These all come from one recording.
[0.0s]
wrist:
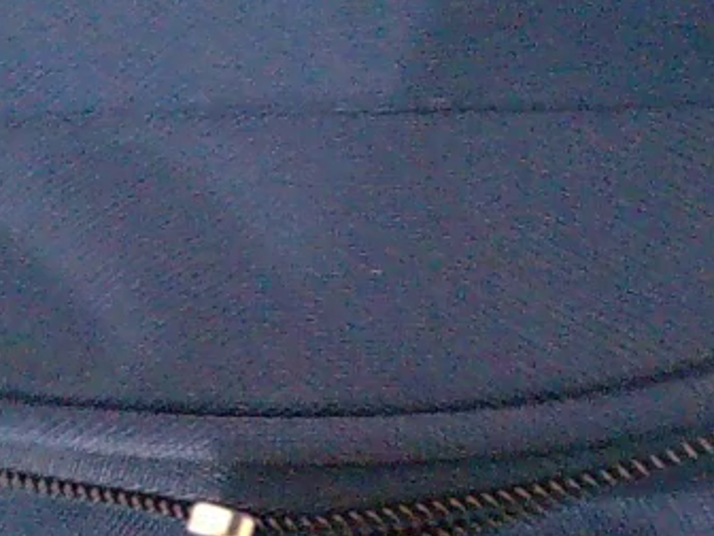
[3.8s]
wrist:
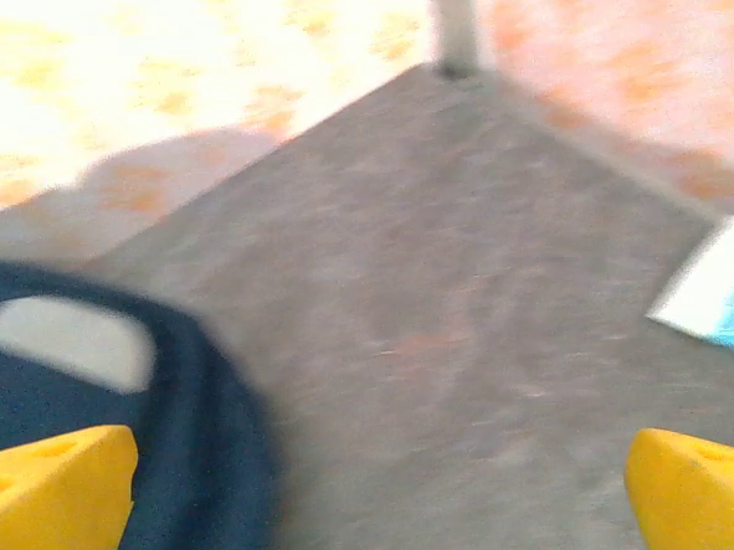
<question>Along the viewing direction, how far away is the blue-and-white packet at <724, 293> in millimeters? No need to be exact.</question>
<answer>260</answer>
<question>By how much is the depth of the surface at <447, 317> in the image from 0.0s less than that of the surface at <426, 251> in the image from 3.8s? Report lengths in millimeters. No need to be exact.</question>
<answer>256</answer>
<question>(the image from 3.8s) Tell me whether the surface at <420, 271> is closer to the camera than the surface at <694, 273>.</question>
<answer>nope</answer>
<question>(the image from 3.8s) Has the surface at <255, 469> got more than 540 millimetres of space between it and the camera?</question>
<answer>nope</answer>
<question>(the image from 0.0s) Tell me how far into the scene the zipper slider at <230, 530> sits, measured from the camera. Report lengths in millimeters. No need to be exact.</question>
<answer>89</answer>
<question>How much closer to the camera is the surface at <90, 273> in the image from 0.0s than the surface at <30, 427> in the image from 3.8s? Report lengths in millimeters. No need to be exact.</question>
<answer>158</answer>
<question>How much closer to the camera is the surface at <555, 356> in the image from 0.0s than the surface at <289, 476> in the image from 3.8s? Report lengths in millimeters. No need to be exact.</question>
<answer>183</answer>
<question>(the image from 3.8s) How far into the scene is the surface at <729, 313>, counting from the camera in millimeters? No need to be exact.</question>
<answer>254</answer>
